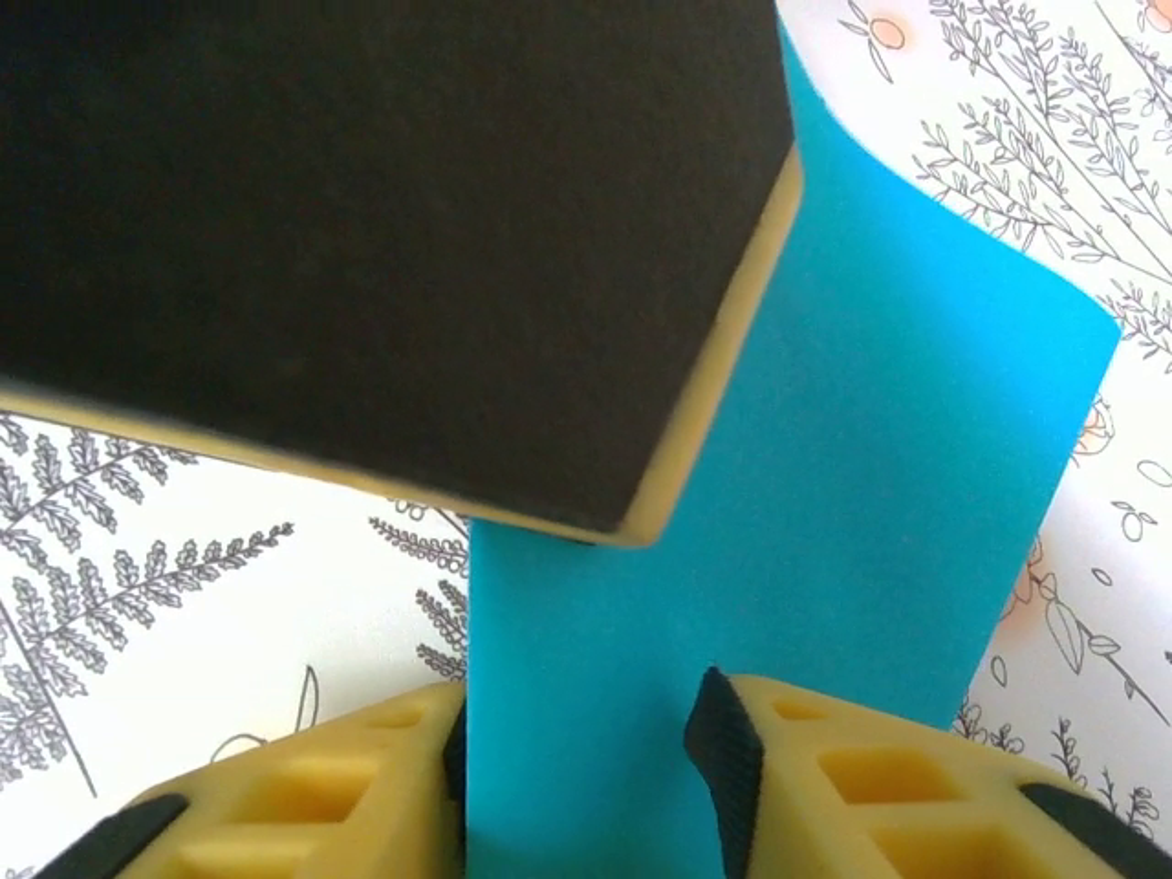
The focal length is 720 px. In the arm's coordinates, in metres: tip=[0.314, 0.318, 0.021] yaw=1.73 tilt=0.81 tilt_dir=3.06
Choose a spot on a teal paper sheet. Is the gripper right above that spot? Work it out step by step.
Teal paper sheet: pixel (839, 553)
Going straight down, the gripper lands at: (600, 711)
Gap right in the picture: about 0.039 m
Gap up in the picture: about 0.022 m
Picture right, in the arm's axes = (cos(yaw), sin(yaw)) = (cos(1.73), sin(1.73)) = (-0.159, 0.987)
Picture up, in the arm's axes = (-sin(yaw), cos(yaw)) = (-0.987, -0.159)
Move = gap right * picture right + gap up * picture up = 0.039 * (-0.159, 0.987) + 0.022 * (-0.987, -0.159) = (-0.028, 0.035) m
Target = tip + move = (0.314, 0.318) + (-0.028, 0.035) = (0.286, 0.353) m
Length of the move = sqrt((-0.028)^2 + 0.035^2) = 0.045 m
Lined up (within 0.02 m)? 0.045 >= 0.02, so no
